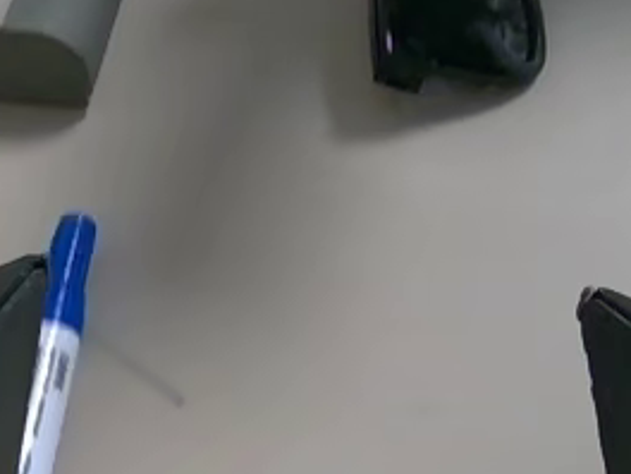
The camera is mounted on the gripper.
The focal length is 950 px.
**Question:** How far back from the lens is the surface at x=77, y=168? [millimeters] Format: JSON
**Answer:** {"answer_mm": 249}

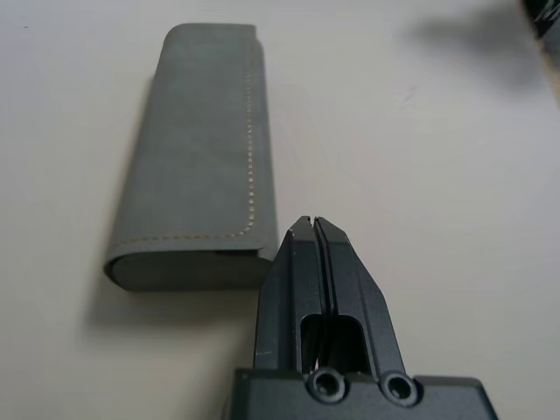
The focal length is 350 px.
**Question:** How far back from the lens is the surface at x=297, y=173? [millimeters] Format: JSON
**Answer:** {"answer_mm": 184}

